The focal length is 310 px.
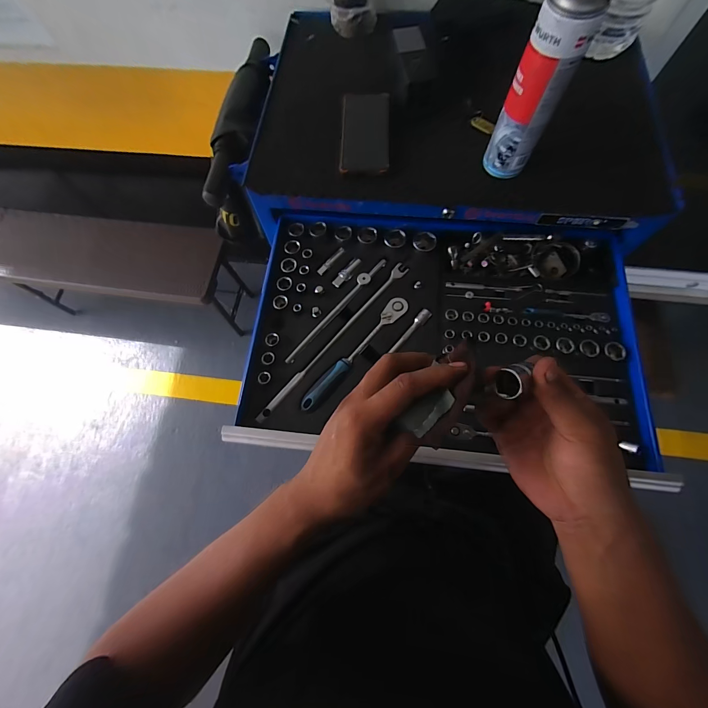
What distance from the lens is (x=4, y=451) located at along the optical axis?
1253mm

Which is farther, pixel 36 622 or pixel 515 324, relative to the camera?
pixel 36 622

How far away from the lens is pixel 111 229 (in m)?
1.114

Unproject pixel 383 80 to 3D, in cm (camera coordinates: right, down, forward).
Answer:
(5.3, -49.4, 56.9)

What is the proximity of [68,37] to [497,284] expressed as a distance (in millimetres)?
1165

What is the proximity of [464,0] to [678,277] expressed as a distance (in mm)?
1541

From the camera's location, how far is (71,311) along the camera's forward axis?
1.405 m

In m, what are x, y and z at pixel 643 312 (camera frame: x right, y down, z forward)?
(1.292, -0.184, 1.401)

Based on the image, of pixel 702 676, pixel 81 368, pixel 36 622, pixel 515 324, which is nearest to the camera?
pixel 702 676

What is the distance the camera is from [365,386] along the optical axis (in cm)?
25.8

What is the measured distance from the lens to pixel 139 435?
4.268 ft

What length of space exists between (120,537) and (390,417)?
4.759 feet

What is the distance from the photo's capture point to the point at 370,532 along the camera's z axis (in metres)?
0.395

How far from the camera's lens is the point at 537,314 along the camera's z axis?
51.2 centimetres

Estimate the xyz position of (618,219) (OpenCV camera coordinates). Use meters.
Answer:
(0.413, -0.210, 0.491)

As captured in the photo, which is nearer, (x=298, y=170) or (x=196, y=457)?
(x=298, y=170)

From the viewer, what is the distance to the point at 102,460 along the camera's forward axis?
128.1 centimetres

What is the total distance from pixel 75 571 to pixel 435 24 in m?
1.902

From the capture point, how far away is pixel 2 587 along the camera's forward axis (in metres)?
1.132

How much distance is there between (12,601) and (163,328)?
1.101 meters

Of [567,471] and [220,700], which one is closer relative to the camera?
[567,471]

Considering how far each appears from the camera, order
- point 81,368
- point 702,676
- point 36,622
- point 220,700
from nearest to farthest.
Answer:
point 702,676 < point 220,700 < point 36,622 < point 81,368

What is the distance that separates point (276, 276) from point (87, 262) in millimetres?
1217
